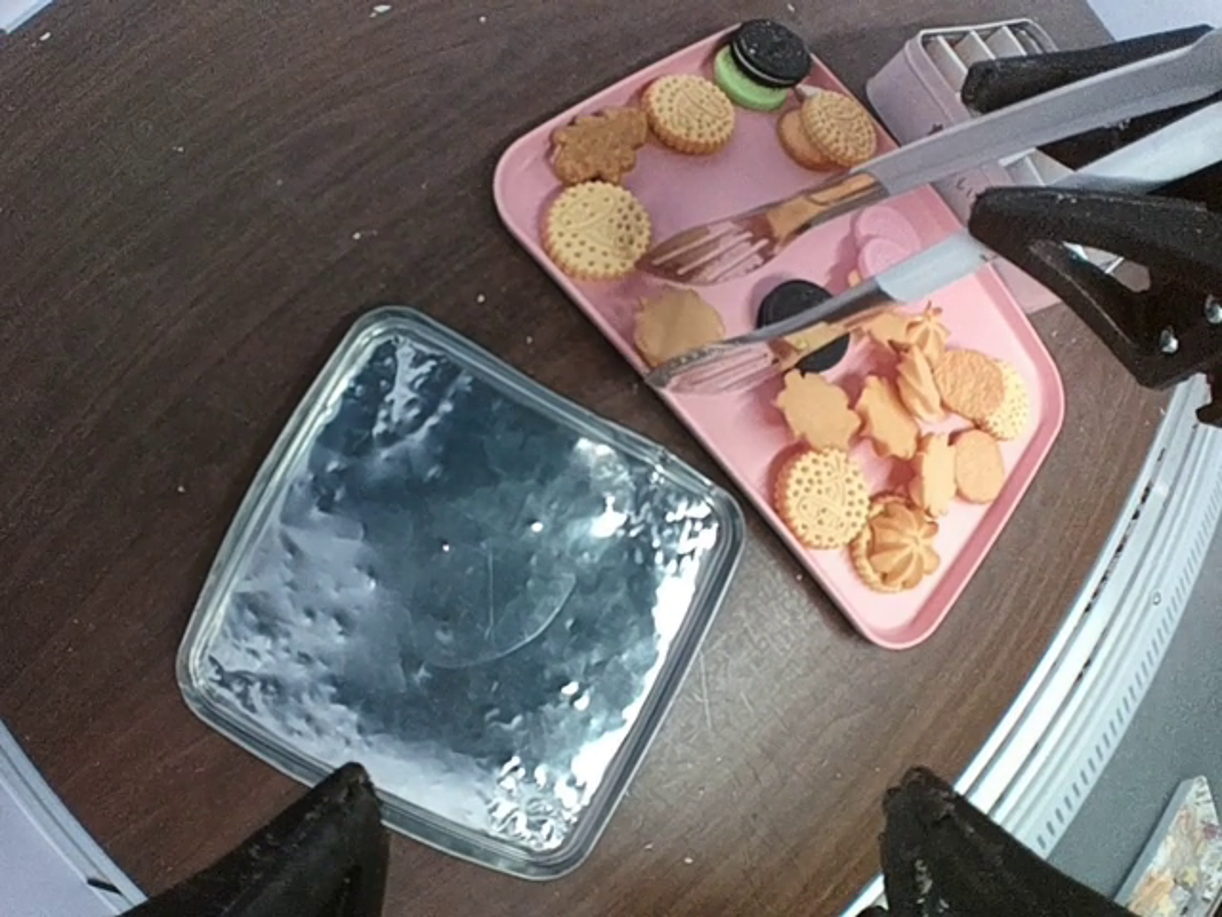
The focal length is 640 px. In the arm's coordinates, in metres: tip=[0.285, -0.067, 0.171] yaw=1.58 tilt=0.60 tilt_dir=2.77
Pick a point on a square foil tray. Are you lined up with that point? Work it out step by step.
Square foil tray: pixel (468, 581)
Going straight down, the gripper lands at: (534, 659)
Error right in the image ≈ -0.027 m
Error up in the image ≈ 0.030 m
Image right, in the arm's axes = (cos(yaw), sin(yaw)) = (cos(1.58), sin(1.58)) = (-0.009, 1.000)
Image up, in the arm's axes = (-sin(yaw), cos(yaw)) = (-1.000, -0.009)
Move = error right × image right + error up × image up = -0.027 × (-0.009, 1.000) + 0.030 × (-1.000, -0.009) = (-0.030, -0.027) m
Target = tip + move = (0.285, -0.067) + (-0.030, -0.027) = (0.255, -0.094) m
Length of the move = √((-0.030)² + (-0.027)²) = 0.040 m
Lined up (within 0.02 m)? 0.040 ≥ 0.02, so no
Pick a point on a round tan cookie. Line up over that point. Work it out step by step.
Round tan cookie: pixel (596, 228)
Going straight down, the gripper lands at: (534, 659)
Error right in the image ≈ 0.020 m
Error up in the image ≈ 0.181 m
Image right, in the arm's axes = (cos(yaw), sin(yaw)) = (cos(1.58), sin(1.58)) = (-0.009, 1.000)
Image up, in the arm's axes = (-sin(yaw), cos(yaw)) = (-1.000, -0.009)
Move = error right × image right + error up × image up = 0.020 × (-0.009, 1.000) + 0.181 × (-1.000, -0.009) = (-0.181, 0.018) m
Target = tip + move = (0.285, -0.067) + (-0.181, 0.018) = (0.104, -0.049) m
Length of the move = √((-0.181)² + 0.018²) = 0.182 m
Lined up to begin with (within 0.02 m)? 0.182 ≥ 0.02, so no
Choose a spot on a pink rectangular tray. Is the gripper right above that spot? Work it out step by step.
Pink rectangular tray: pixel (684, 191)
Going straight down, the gripper lands at: (534, 659)
Error right in the image ≈ 0.064 m
Error up in the image ≈ 0.214 m
Image right, in the arm's axes = (cos(yaw), sin(yaw)) = (cos(1.58), sin(1.58)) = (-0.009, 1.000)
Image up, in the arm's axes = (-sin(yaw), cos(yaw)) = (-1.000, -0.009)
Move = error right × image right + error up × image up = 0.064 × (-0.009, 1.000) + 0.214 × (-1.000, -0.009) = (-0.215, 0.062) m
Target = tip + move = (0.285, -0.067) + (-0.215, 0.062) = (0.070, -0.005) m
Length of the move = √((-0.215)² + 0.062²) = 0.224 m
Lined up (within 0.02 m)? 0.224 ≥ 0.02, so no
